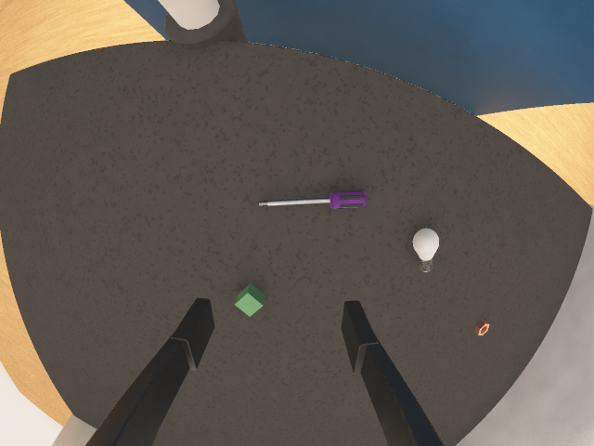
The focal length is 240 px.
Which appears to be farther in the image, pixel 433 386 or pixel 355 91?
pixel 433 386

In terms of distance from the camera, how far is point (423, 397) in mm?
382

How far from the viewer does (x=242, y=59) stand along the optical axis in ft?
0.749

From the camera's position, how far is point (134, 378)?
338 mm

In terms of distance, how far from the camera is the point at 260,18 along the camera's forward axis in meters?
0.593

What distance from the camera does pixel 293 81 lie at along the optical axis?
238 mm

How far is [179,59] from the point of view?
222 millimetres

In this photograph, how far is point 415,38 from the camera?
520 millimetres

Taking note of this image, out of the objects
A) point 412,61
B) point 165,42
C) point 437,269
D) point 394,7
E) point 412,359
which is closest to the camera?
point 165,42

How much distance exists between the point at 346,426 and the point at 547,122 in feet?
6.387

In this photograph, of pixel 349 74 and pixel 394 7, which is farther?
pixel 394 7

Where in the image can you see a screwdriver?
(333,199)

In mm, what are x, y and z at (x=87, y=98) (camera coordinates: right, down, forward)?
(-293, -175, 220)

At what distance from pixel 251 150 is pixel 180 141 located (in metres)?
0.086

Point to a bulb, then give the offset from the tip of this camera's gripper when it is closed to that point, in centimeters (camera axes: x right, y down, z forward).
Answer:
(426, 247), offset (16.5, -3.3, 10.5)

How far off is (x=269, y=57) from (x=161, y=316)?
1.214ft

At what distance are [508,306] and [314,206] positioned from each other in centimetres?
44.5

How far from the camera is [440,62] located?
1.958ft

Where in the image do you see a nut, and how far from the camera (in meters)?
(482, 328), 0.325 meters

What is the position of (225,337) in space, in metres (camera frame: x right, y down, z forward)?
(-0.101, 0.164, 0.312)

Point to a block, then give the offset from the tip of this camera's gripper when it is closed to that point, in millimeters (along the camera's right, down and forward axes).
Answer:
(250, 300), offset (-41, 28, 119)
